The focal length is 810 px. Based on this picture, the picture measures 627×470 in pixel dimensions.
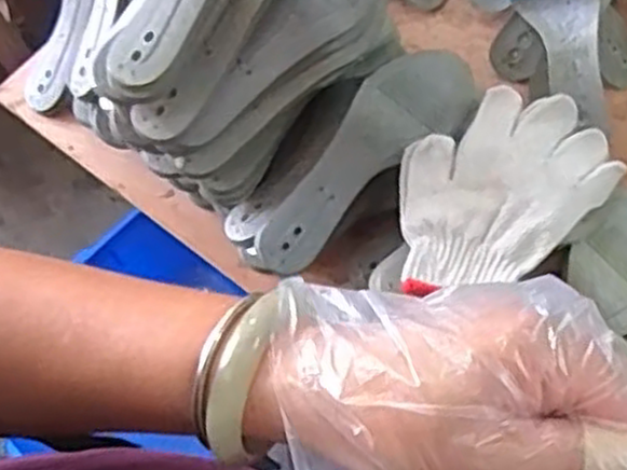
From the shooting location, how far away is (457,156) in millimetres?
651

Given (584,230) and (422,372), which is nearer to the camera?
(422,372)

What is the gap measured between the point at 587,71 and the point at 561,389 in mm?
566

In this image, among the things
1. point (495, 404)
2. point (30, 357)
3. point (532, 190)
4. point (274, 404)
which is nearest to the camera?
point (495, 404)

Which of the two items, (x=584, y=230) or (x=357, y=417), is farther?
(x=584, y=230)

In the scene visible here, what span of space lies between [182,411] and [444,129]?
44.0 centimetres

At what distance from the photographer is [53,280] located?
32.8cm

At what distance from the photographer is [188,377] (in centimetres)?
29.7

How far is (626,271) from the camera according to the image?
62.9cm

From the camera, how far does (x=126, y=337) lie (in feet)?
1.001

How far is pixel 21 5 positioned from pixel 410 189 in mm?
1293

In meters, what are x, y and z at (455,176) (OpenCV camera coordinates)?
(0.114, -0.047, 0.645)

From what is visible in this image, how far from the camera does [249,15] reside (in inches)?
24.48

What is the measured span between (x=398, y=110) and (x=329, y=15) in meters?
0.094

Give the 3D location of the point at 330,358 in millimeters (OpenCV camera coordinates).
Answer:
(6, 42, 276)

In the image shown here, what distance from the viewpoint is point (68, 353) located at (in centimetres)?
30.9

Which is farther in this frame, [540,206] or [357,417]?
[540,206]

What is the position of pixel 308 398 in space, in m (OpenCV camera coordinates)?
(-0.002, 0.055, 0.272)

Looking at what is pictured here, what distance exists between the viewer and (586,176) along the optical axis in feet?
2.064

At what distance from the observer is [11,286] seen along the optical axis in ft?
1.070

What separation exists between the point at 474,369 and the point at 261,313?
0.081m

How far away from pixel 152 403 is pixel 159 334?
25 millimetres

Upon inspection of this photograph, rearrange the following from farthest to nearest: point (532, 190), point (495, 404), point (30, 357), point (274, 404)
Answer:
1. point (532, 190)
2. point (30, 357)
3. point (274, 404)
4. point (495, 404)
